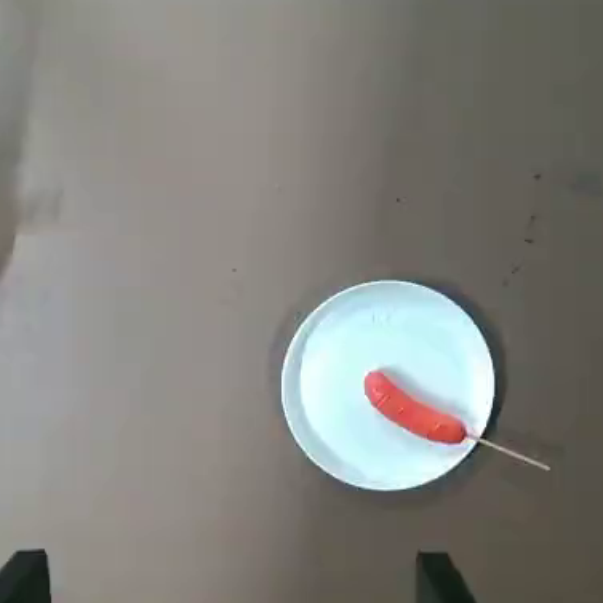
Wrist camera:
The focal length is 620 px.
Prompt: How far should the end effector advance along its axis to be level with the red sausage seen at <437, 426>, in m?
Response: roughly 0.364 m

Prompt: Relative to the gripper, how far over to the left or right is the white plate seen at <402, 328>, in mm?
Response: right 122 mm

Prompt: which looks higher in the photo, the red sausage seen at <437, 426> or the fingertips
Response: the red sausage seen at <437, 426>

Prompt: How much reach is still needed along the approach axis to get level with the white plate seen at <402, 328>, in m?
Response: roughly 0.393 m

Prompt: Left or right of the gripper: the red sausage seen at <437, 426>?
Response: right

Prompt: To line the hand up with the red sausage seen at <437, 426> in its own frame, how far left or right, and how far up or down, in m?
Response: right 0.148 m; down 0.061 m

